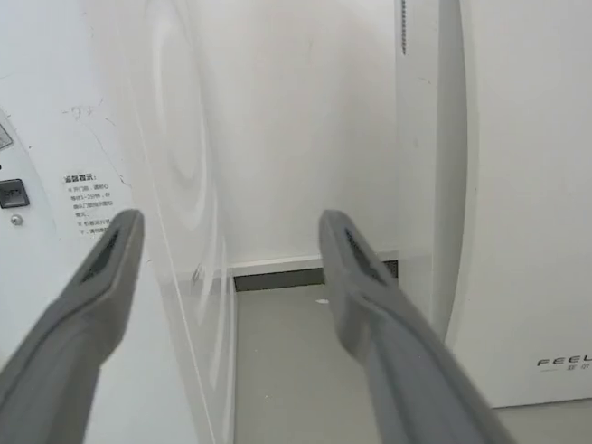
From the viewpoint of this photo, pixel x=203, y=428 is 0.447 m away.
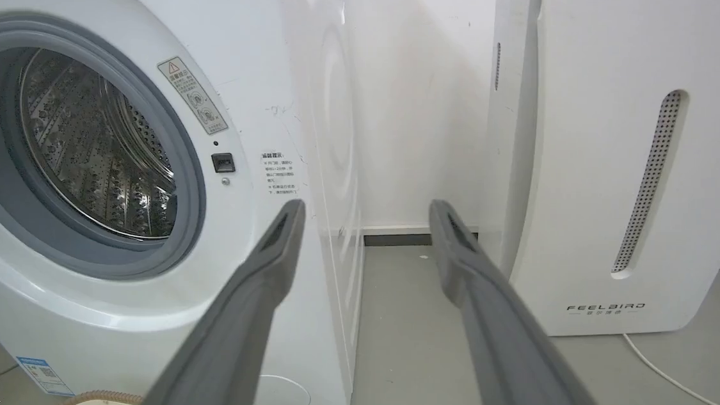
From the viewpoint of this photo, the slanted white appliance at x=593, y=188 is 0.464 m away.
